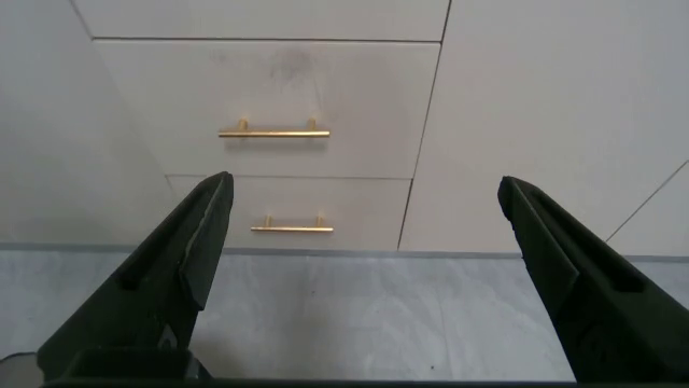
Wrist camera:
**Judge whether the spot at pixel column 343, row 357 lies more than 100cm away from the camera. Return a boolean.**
false

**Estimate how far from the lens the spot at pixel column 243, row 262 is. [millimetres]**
805mm

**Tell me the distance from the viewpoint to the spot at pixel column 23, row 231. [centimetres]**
70.3cm

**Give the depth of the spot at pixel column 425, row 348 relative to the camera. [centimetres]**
69.5cm

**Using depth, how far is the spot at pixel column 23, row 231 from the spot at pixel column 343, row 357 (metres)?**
0.688m

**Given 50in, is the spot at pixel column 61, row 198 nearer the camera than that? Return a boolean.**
true

